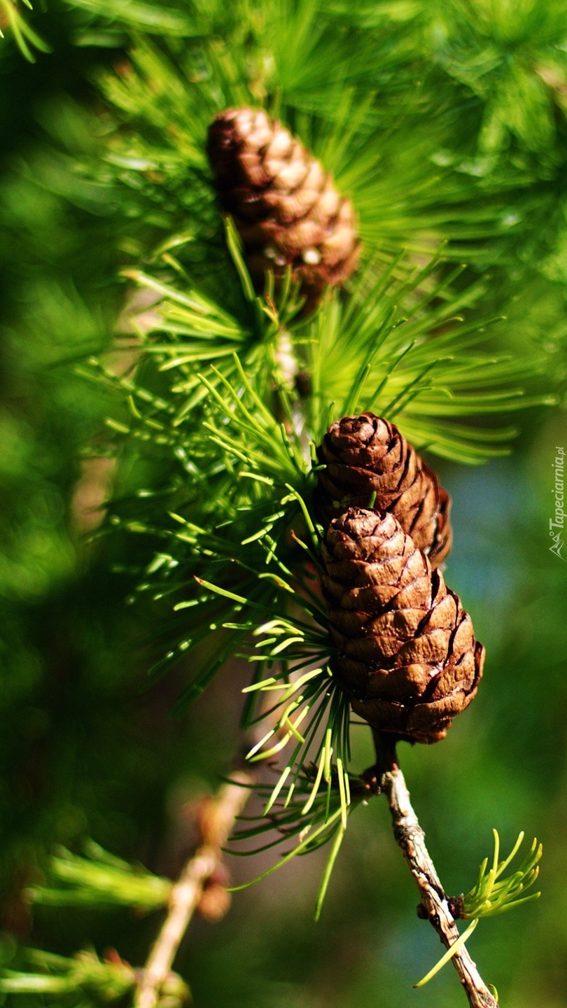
Say the depth of the small pine cone seen at (395, 629). Measure in cm. Round it.
Approximately 16cm.

Need depth of pixel (409, 364) from the camera. Measure in cm. Round it.
Approximately 20cm.

distance camera pixel (181, 24)
Measure in cm. Round it.
Approximately 23cm.

What's the range from the camera to pixel (546, 49)? Measure in cm. Round it.
Approximately 22cm.

